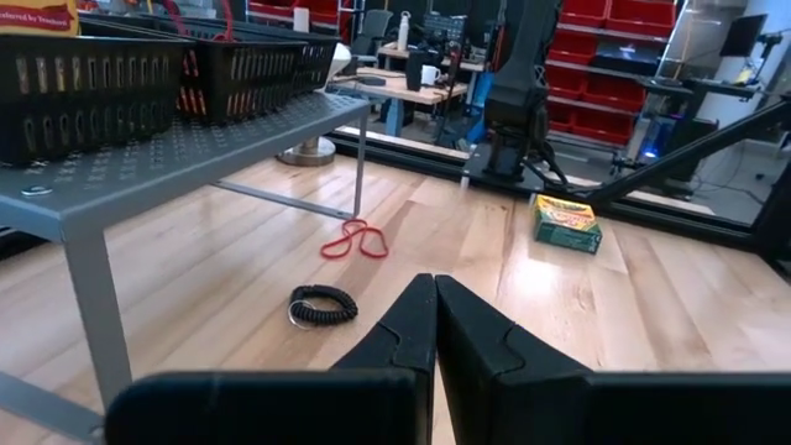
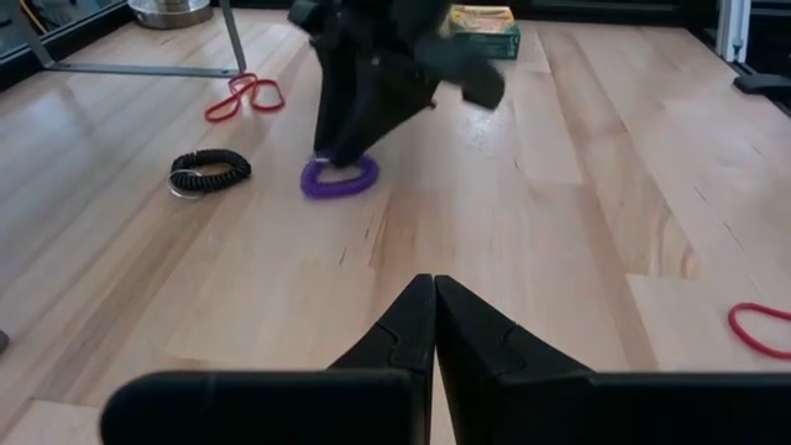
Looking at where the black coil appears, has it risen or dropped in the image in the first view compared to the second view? Dropped
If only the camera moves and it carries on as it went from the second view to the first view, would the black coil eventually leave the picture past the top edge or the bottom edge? The bottom edge
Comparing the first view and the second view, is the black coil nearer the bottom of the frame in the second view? No
